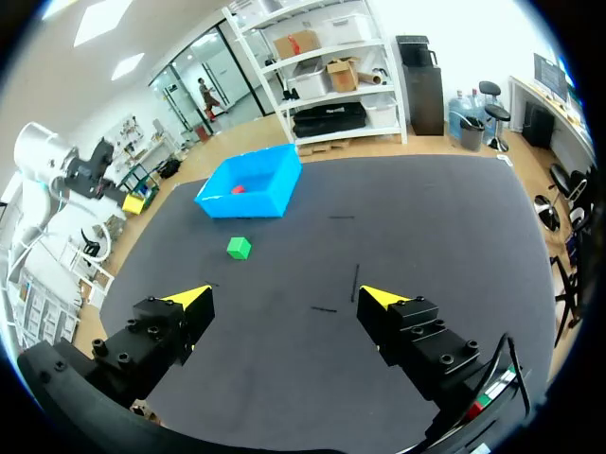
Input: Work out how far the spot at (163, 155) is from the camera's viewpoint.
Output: 366.9 cm
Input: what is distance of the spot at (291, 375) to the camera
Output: 20.5 cm
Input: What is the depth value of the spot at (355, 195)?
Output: 37.0 cm
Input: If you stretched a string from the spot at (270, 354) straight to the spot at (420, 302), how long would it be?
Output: 23.8 cm
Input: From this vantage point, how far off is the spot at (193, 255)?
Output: 43.2 cm
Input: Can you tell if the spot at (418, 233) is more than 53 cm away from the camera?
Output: no
